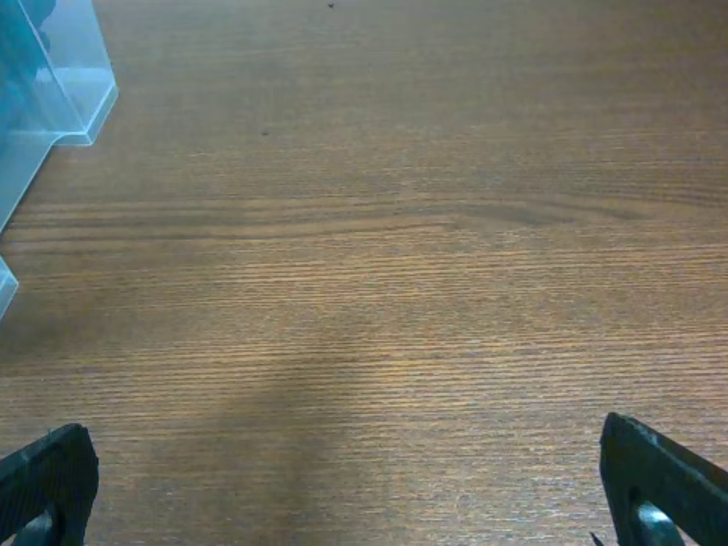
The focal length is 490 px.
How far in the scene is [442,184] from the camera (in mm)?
280

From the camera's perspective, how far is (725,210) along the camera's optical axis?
10.77 inches

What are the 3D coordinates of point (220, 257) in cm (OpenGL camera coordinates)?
(-7.3, 0.8, -24.7)

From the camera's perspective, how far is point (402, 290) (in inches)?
9.39

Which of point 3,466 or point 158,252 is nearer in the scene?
point 3,466

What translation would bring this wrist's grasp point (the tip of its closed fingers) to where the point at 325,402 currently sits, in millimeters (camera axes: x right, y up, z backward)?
(-9, -20, -110)

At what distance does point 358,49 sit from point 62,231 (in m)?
0.237

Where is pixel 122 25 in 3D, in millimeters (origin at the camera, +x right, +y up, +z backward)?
(-193, 198, -377)

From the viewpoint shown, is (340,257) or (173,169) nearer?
(340,257)

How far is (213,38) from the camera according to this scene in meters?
0.366

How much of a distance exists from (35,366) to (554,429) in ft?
0.735

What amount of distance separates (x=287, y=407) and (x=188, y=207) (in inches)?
5.10

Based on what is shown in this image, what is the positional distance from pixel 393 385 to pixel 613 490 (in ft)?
0.399

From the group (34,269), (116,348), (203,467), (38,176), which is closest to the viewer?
(203,467)

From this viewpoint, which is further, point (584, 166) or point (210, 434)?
point (584, 166)

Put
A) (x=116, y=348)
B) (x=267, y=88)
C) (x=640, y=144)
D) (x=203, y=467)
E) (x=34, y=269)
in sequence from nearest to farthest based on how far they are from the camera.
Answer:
1. (x=203, y=467)
2. (x=116, y=348)
3. (x=34, y=269)
4. (x=640, y=144)
5. (x=267, y=88)

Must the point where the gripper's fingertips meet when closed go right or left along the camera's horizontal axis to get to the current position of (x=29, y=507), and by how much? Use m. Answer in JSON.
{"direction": "left", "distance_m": 0.045}

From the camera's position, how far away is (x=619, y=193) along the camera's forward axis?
279 mm

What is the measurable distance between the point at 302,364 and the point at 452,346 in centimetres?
6.7

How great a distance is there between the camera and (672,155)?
29.7 cm

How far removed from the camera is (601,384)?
21.4 cm

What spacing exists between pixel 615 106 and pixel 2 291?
367mm

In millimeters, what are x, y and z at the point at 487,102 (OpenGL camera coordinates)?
(80, 111, -325)

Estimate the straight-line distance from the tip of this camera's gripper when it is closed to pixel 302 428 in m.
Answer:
0.109

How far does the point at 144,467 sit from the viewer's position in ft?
0.612

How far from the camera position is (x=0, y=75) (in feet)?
0.810

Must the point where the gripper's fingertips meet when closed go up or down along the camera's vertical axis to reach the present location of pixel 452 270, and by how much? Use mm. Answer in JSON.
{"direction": "up", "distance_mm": 36}
